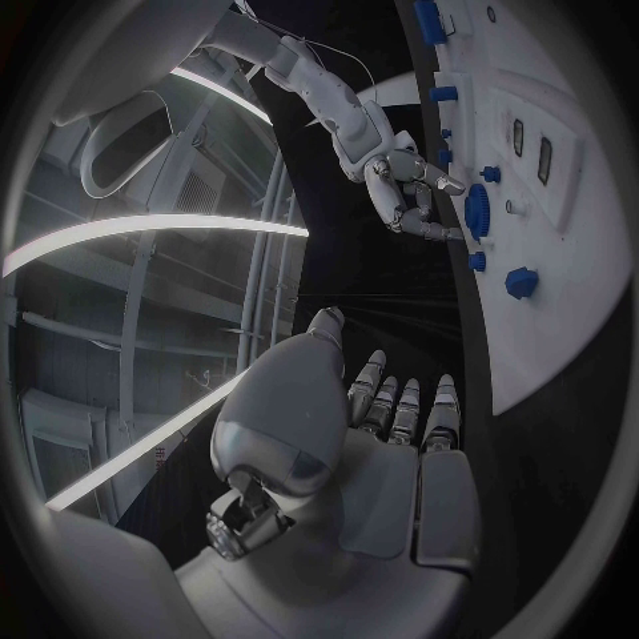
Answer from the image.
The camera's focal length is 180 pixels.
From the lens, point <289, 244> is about 2.762 meters away.
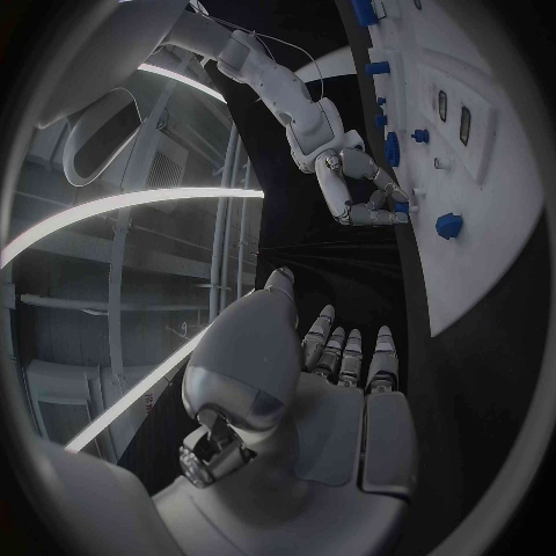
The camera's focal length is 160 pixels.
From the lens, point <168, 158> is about 1.730 meters away.
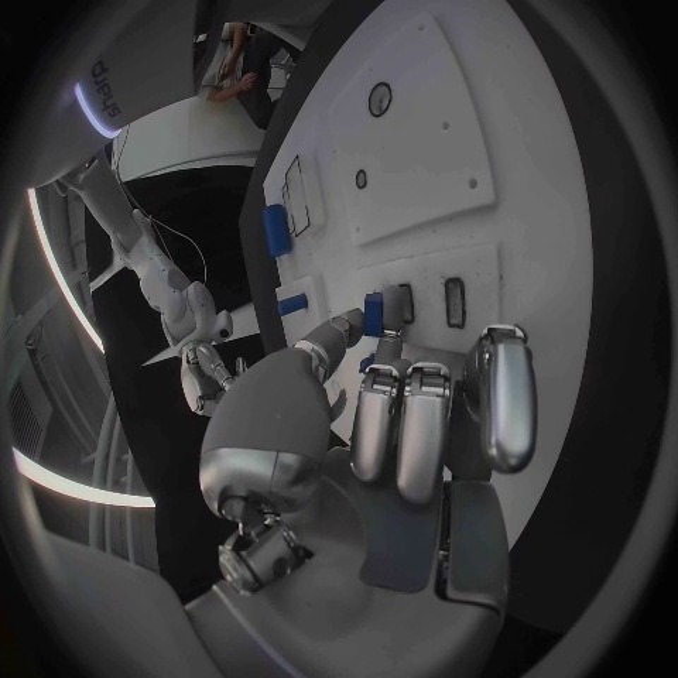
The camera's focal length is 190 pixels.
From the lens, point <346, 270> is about 0.172 meters away.
